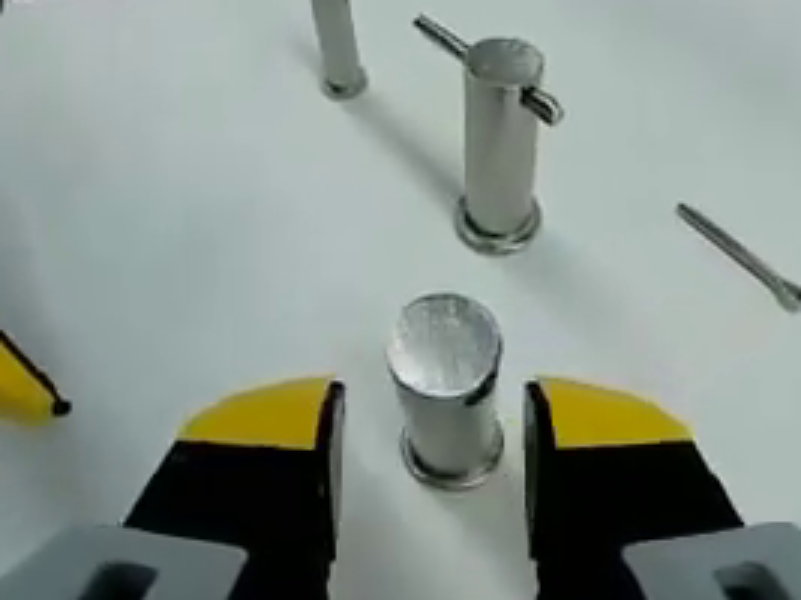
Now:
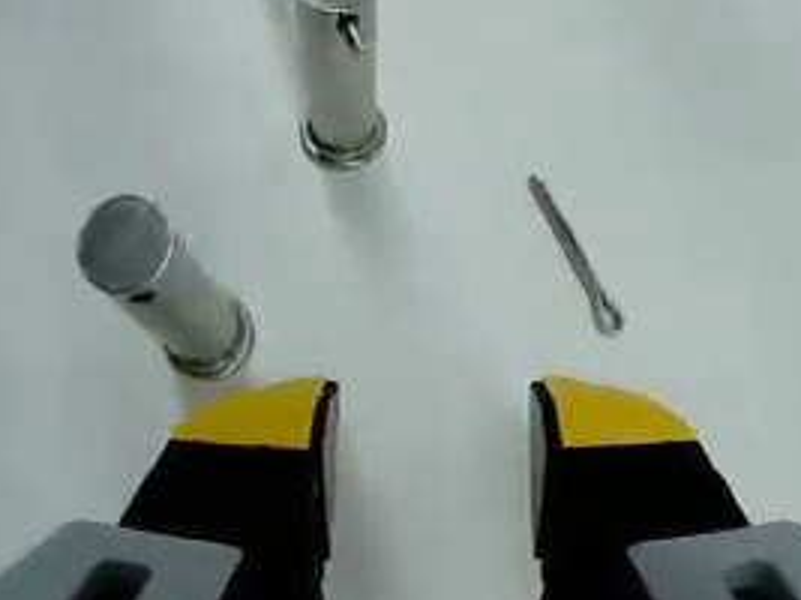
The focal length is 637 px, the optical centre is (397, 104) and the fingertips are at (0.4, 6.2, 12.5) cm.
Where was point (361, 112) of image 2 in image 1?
[520, 194]
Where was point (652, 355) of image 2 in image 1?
out of view
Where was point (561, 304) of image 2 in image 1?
[751, 299]
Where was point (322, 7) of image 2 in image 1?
[500, 85]
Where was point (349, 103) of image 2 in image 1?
[510, 187]
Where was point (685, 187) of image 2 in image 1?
[799, 173]
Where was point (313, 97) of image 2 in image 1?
[469, 191]
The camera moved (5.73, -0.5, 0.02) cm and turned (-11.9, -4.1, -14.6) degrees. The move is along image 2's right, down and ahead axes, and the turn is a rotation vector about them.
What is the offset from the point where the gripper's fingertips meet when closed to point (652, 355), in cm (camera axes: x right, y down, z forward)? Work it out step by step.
Match in image 1: out of view, so can't triangulate
Estimated depth ≈ 15.7 cm
Right of the camera ≈ 7.1 cm
Down from the camera ≈ 7.0 cm
Offset = (right, down, depth) - fingertips = (7.1, 7.0, 15.7) - (0.4, 6.2, 12.5) = (6.7, 0.8, 3.2) cm
Between the fingers? no
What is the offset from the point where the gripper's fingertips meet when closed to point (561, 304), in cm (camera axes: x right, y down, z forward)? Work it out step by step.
Match in image 1: (751, 299)
Lens distortion: too large to triangulate
Estimated depth ≈ 16.7 cm
Right of the camera ≈ 4.6 cm
Down from the camera ≈ 5.6 cm
Offset = (right, down, depth) - fingertips = (4.6, 5.6, 16.7) - (0.4, 6.2, 12.5) = (4.2, -0.6, 4.2) cm
Between the fingers? no
